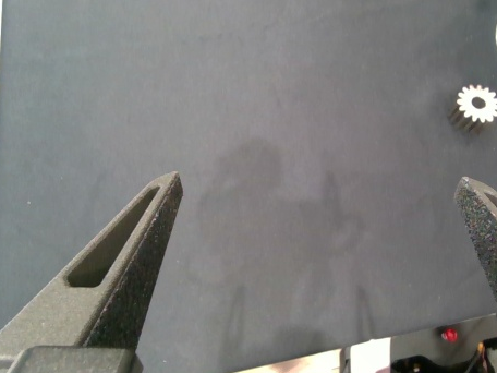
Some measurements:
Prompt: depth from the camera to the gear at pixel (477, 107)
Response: roughly 0.36 metres

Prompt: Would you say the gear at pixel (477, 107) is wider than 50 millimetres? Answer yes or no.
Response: no

